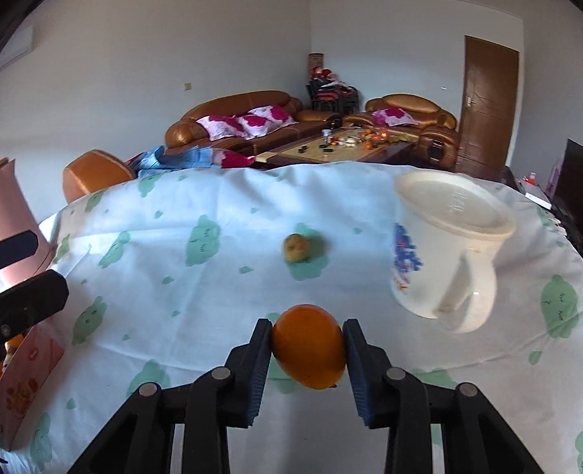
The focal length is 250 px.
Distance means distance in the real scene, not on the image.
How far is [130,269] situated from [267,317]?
18.8 centimetres

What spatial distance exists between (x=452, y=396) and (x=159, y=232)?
335 millimetres

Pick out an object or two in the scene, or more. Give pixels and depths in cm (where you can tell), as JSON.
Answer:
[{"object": "orange", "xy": [309, 352], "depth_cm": 9.5}, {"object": "cloth-covered counter", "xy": [230, 307], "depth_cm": 20.2}, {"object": "pink tin", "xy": [24, 372]}, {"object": "small yellowish fruit", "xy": [297, 247], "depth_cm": 23.7}, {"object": "white mug", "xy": [444, 263], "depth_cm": 13.6}]

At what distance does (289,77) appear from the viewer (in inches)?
135.77

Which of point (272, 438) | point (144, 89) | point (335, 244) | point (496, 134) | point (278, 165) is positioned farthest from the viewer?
point (496, 134)

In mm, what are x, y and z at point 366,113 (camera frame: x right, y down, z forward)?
(1009, -1734, 3036)

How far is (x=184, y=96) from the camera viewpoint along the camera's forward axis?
232.1 centimetres

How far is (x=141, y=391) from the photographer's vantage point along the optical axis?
2.32 inches

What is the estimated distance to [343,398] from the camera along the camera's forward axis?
131 mm

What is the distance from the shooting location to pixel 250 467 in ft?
0.314

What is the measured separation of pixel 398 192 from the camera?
0.500 ft

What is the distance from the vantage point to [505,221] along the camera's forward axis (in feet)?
0.402

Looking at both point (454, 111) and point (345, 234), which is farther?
point (454, 111)

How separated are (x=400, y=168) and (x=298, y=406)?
274 millimetres

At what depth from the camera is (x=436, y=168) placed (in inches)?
96.79

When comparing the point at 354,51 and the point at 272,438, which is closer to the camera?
the point at 272,438

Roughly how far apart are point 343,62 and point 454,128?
6.960 ft

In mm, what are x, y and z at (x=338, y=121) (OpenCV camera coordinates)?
(641, -1653, 3217)
